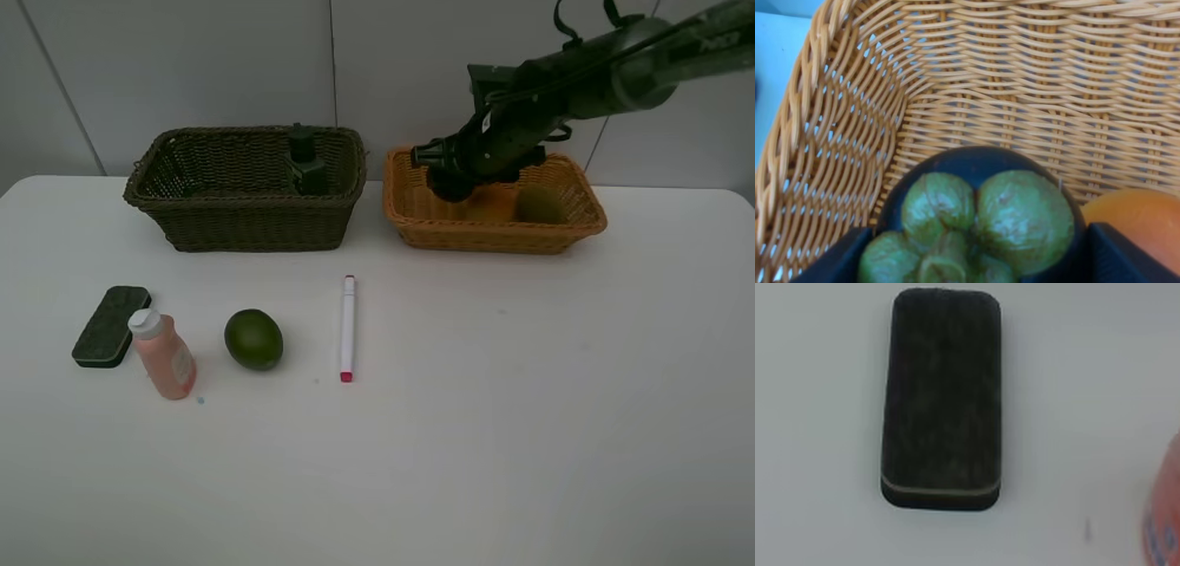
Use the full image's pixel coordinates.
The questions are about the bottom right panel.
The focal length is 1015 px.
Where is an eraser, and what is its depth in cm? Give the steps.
Location: (945, 397)
Edges: (886, 399), (1001, 399)
Span in pixels = 1001 - 886 = 115 px
Physical span ≈ 4.3 cm
Distance = focal length × physical span / span in pixels = 1015 × 4.3 / 115 = 38.0 cm
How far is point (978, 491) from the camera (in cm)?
35.6
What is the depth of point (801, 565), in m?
0.353
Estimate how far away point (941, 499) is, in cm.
36.0
